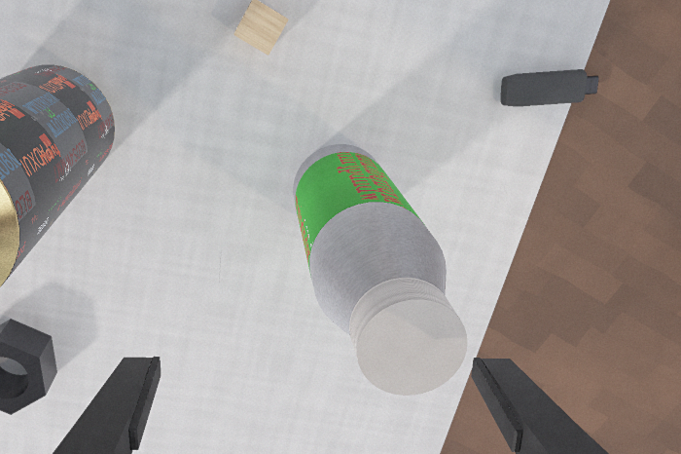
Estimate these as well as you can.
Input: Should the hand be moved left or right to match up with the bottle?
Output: right
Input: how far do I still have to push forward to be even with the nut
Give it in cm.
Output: 13.7
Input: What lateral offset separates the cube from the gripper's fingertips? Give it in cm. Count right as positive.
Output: -1.6
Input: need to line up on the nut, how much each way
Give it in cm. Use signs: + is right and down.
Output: [-15.0, 9.8]
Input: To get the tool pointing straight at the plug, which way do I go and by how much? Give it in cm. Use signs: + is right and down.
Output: [11.2, -5.2]
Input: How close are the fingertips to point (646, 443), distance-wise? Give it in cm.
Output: 30.6
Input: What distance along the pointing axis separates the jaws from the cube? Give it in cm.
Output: 13.0
